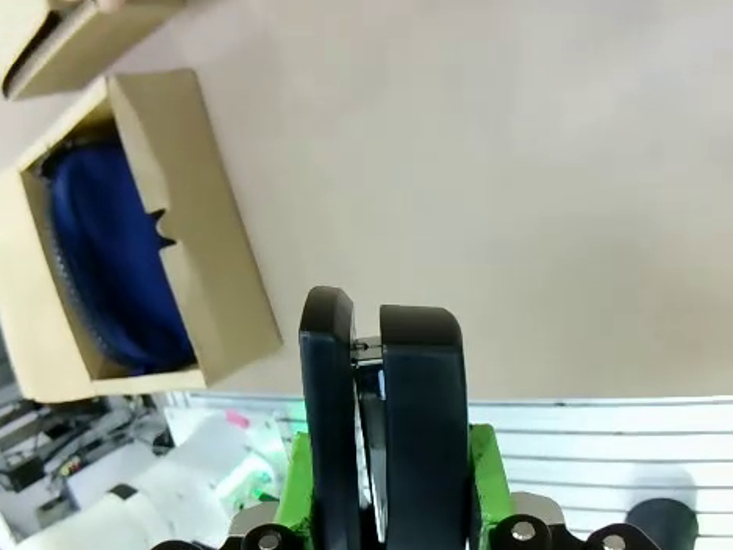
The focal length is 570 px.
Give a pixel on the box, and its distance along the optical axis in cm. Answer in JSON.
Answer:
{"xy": [218, 291], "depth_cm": 41.3}

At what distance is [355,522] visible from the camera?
0.398ft

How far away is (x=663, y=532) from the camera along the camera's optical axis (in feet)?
1.420

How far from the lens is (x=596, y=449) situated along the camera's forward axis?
494 millimetres

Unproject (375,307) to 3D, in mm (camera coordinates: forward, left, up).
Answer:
(404, -7, -23)

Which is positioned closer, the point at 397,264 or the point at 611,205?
the point at 611,205

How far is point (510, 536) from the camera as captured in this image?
10.0 centimetres

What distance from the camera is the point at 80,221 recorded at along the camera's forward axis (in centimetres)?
44.5

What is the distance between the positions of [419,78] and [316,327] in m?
0.259

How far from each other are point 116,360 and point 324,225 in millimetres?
232

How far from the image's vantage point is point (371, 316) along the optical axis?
1.337ft

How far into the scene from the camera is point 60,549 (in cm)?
49.4

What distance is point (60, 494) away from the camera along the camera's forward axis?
1.945 meters

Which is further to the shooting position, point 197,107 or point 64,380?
point 64,380

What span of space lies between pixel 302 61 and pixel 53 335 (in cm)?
36.1

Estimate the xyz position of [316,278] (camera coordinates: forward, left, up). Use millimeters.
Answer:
(425, 37, -3)

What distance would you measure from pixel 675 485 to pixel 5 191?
71.5cm

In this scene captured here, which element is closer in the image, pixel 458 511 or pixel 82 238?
pixel 458 511
